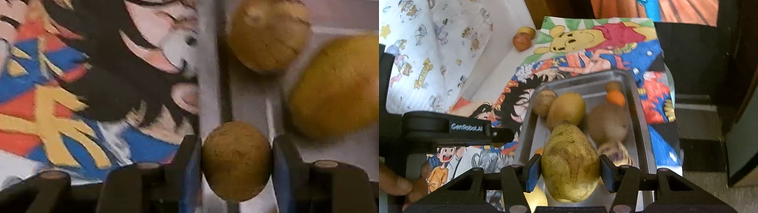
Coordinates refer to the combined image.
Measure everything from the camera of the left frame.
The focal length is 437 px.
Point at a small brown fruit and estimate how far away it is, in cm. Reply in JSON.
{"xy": [236, 160], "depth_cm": 13.5}
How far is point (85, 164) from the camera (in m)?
0.206
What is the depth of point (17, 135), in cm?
20.1
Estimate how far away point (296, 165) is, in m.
0.112
